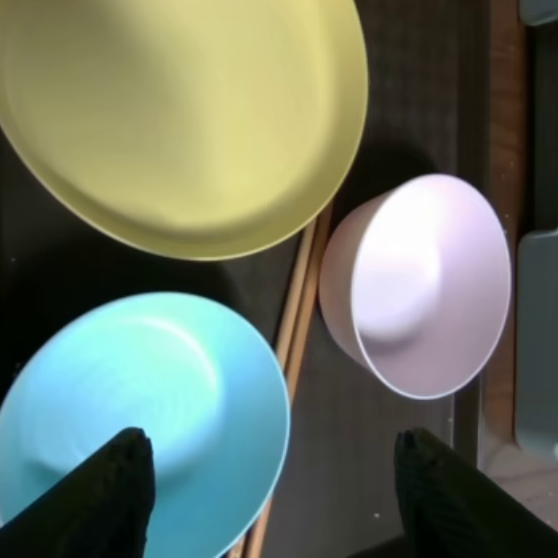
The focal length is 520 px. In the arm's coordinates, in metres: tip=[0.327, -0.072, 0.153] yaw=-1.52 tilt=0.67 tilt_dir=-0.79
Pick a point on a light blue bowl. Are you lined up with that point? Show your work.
Light blue bowl: at (162, 366)
Spot straight below the gripper: (87, 337)
Gap right in the image ≈ 0.035 m
Gap up in the image ≈ -0.017 m
Image right, in the arm's axes = (cos(yaw), sin(yaw)) = (cos(-1.52), sin(-1.52)) = (0.051, -0.999)
Image up, in the arm's axes = (-sin(yaw), cos(yaw)) = (0.999, 0.051)
Move = gap right * image right + gap up * image up = 0.035 * (0.051, -0.999) + (-0.017) * (0.999, 0.051) = (-0.015, -0.036) m
Goal = tip + move = (0.327, -0.072) + (-0.015, -0.036) = (0.312, -0.108) m
Length of the move = sqrt((-0.015)^2 + (-0.036)^2) = 0.039 m
Lined up (within 0.02 m)? 0.039 >= 0.02, so no
